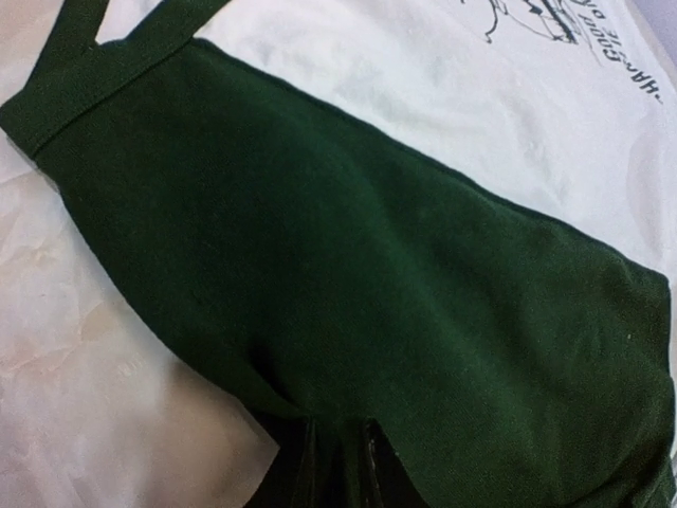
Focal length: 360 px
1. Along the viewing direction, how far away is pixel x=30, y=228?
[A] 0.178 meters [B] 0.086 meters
B
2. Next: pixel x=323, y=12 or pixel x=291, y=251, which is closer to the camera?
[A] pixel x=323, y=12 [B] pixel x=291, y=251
B
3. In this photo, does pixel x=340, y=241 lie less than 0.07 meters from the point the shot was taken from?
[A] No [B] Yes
A
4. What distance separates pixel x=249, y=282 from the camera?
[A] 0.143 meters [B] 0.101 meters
B
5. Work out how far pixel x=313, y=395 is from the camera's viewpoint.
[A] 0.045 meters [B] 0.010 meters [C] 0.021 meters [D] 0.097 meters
D
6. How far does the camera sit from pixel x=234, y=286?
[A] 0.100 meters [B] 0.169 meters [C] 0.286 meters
A
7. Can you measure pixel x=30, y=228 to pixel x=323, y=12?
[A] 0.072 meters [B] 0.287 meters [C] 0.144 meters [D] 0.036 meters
C
